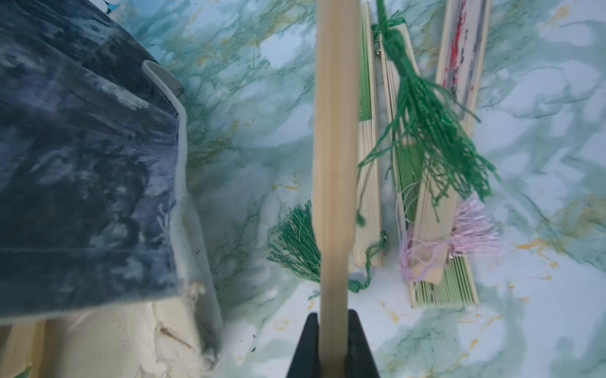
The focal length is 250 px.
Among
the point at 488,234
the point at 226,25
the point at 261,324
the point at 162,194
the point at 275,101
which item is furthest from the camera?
the point at 226,25

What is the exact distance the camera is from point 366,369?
6.7 cm

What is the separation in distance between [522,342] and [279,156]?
0.21 meters

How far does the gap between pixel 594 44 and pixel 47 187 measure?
335 millimetres

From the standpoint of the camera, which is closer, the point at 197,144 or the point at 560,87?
the point at 560,87

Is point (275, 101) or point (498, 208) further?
point (275, 101)

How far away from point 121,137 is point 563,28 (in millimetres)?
315

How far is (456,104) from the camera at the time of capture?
0.18m

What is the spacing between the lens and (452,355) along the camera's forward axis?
0.520 feet

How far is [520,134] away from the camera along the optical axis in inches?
6.75

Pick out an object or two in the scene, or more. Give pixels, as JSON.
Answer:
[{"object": "pale bamboo folding fan", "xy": [336, 126]}]

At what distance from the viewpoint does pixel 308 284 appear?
0.20 m

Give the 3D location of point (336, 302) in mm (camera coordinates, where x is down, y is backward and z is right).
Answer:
(29, -69, 9)

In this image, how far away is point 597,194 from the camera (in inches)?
5.88

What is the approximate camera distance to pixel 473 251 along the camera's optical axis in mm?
167

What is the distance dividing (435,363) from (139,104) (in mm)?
258

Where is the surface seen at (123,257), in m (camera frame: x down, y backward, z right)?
(0.026, -0.107, -0.072)

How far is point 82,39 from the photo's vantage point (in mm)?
194
